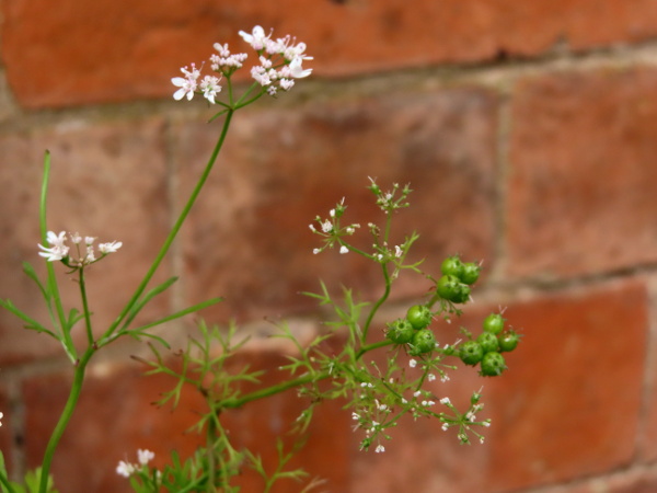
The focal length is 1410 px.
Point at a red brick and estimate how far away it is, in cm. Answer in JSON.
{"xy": [323, 173], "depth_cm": 51.5}
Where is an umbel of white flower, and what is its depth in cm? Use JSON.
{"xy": [264, 72], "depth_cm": 29.3}
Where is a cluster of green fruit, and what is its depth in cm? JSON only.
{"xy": [469, 348], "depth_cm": 29.6}
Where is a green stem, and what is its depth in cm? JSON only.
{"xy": [174, 227], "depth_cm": 29.7}
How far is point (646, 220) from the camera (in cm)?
58.7
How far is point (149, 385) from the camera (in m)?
0.508
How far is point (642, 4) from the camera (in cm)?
55.6
